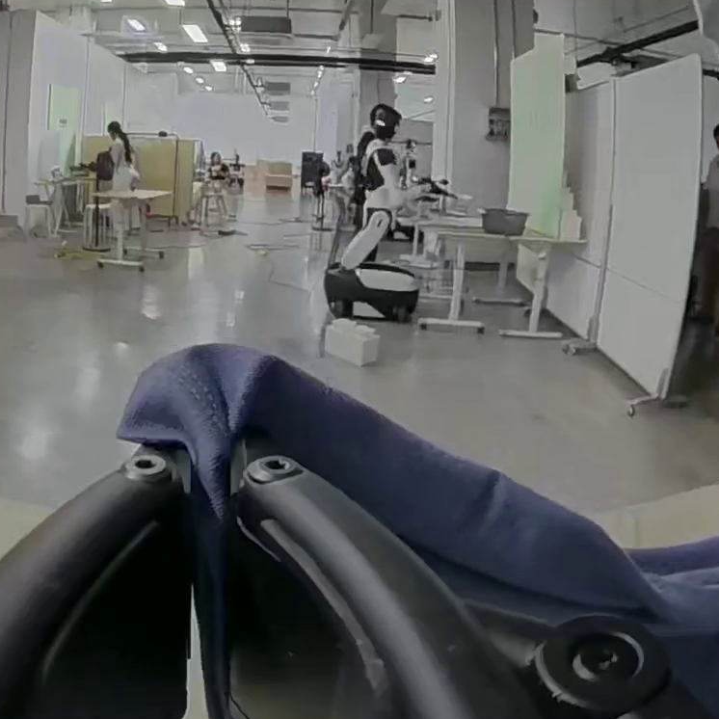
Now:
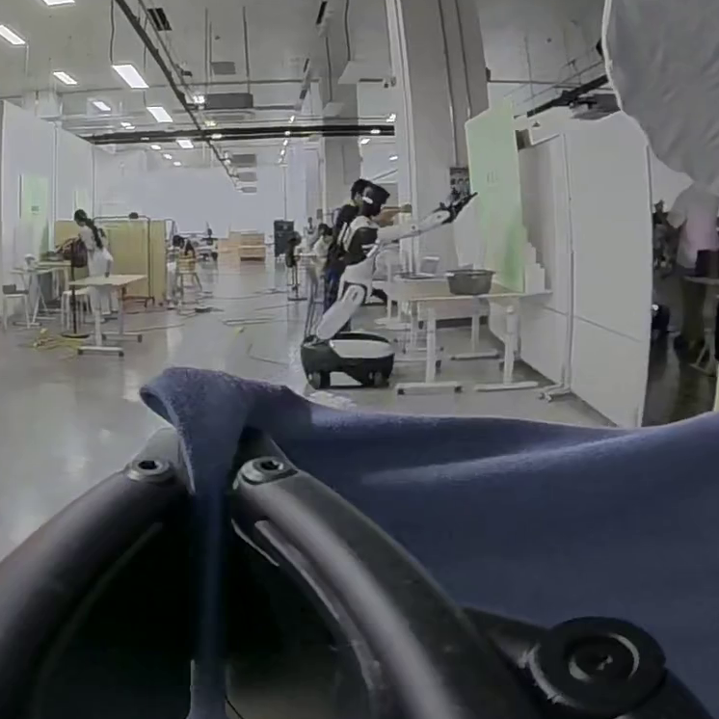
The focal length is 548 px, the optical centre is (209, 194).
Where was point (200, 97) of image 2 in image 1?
[238, 20]
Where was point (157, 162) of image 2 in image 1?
[188, 85]
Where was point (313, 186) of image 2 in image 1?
[345, 119]
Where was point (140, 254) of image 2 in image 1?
[166, 173]
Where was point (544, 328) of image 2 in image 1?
[574, 279]
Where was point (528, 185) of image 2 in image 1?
[572, 130]
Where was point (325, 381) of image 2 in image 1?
[347, 309]
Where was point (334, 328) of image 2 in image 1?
[360, 256]
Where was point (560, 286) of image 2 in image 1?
[595, 237]
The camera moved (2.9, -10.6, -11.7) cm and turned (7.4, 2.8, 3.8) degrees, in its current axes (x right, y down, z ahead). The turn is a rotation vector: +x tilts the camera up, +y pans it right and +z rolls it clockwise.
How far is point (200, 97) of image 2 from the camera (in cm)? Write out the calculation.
Same point in image 1: (238, 20)
Lens distortion: small
Corrected for the turn = (238, 20) rotated by (-7.4, -2.8, -3.8) degrees = (202, 95)
Parallax in x = 202 − 200 = 2 px, too small to triangulate
Estimated depth ≈ 825.2 cm
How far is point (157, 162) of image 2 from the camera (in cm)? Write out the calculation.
Same point in image 1: (188, 85)
Lens distortion: small
Corrected for the turn = (188, 85) rotated by (-7.4, -2.8, -3.8) degrees = (157, 159)
Parallax in y = 159 − 162 = -3 px, too small to triangulate
Estimated depth ≈ 782.2 cm
